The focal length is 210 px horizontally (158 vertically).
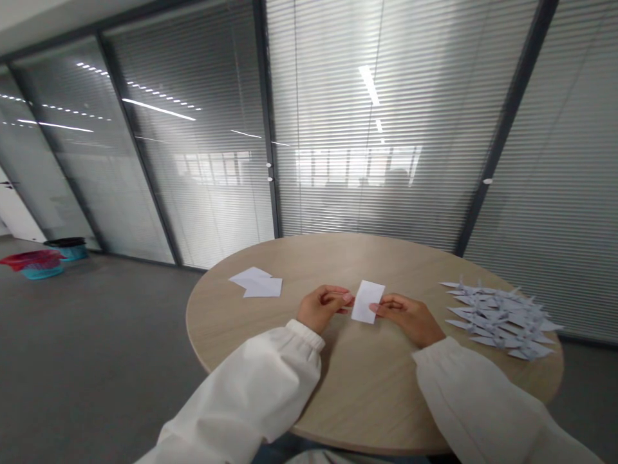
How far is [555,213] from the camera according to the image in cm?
90.0

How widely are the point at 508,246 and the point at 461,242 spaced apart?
0.664 ft

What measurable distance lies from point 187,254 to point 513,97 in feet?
8.89

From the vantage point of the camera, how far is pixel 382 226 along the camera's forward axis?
6.786 ft

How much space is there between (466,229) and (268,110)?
1.35 meters

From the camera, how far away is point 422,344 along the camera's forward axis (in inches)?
11.21

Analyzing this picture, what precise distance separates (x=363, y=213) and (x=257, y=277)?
2057mm

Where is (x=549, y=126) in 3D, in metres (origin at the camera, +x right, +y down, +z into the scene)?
(0.999, -0.581, 0.822)

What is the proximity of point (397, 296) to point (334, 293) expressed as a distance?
0.11 m

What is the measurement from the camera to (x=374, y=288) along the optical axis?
353 millimetres

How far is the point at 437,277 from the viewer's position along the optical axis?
1.866ft

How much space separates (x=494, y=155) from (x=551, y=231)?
546 mm

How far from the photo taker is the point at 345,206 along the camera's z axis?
2.80m

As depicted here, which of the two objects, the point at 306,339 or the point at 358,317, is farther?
the point at 358,317

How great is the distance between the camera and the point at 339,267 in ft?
2.15

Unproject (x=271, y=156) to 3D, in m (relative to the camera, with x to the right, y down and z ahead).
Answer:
(-0.215, -0.589, 1.221)

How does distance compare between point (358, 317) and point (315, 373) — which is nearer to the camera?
point (315, 373)

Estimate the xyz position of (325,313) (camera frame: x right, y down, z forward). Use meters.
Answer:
(0.027, 0.172, 0.327)

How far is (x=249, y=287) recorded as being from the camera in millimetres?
528

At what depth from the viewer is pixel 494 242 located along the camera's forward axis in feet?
3.31
